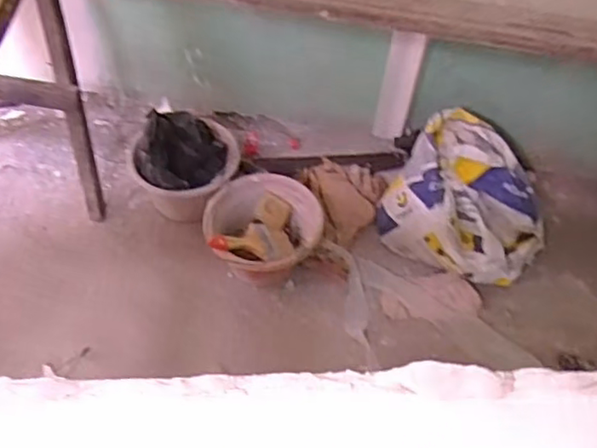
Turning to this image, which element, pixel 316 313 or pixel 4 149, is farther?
pixel 4 149

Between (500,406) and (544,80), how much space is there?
4.851 ft

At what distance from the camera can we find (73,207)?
1542 millimetres

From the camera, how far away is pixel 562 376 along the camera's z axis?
0.324 meters

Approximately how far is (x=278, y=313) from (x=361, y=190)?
39.0 cm

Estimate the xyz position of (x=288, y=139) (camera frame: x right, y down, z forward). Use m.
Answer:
(-0.028, -0.227, 1.691)

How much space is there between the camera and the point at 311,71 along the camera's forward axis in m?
1.578

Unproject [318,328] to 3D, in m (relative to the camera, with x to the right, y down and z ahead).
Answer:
(0.044, 0.227, 1.379)

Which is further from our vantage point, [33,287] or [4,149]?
[4,149]

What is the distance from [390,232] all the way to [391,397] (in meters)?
1.192

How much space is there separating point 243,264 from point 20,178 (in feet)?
2.236

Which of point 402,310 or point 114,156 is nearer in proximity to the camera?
point 402,310

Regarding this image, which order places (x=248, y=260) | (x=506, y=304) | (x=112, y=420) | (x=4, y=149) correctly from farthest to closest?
(x=4, y=149), (x=506, y=304), (x=248, y=260), (x=112, y=420)

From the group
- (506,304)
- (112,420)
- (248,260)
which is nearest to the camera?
(112,420)

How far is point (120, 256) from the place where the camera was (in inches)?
58.07

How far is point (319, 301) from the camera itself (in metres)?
1.412

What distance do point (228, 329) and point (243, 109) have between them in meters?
0.641

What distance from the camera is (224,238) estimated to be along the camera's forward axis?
1.311m

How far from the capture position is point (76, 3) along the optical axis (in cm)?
152.7

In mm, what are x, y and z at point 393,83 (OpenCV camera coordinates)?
(218, -325, 1471)

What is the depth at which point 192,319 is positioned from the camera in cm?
137.5

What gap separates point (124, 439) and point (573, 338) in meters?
1.334

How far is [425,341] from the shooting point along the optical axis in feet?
4.654
